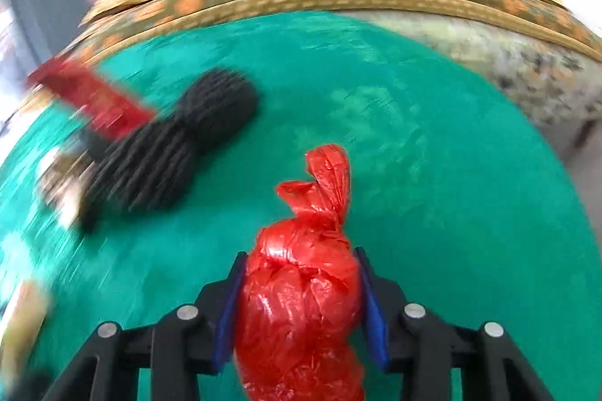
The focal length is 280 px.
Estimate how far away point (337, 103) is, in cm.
19.5
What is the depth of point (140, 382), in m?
0.096
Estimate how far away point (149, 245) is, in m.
0.140
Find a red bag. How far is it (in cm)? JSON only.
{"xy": [298, 323], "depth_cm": 8.0}
